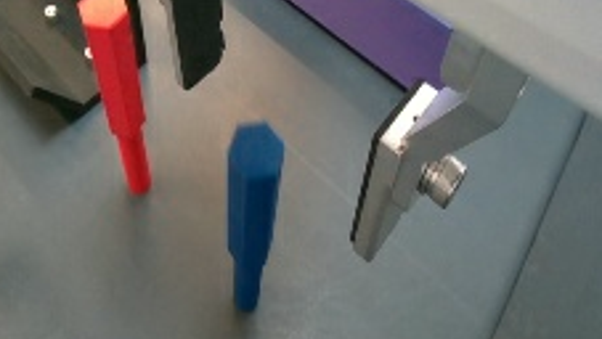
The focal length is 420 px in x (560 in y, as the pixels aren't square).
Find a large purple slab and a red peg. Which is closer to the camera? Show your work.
Large purple slab: at (396, 35), depth ≈ 29.8 cm
Red peg: at (104, 11), depth ≈ 18.6 cm
Comparison: 18.6 < 29.8
Closer: red peg
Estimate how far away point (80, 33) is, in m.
0.32
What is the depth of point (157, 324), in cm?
23.3
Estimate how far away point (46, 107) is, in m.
0.29
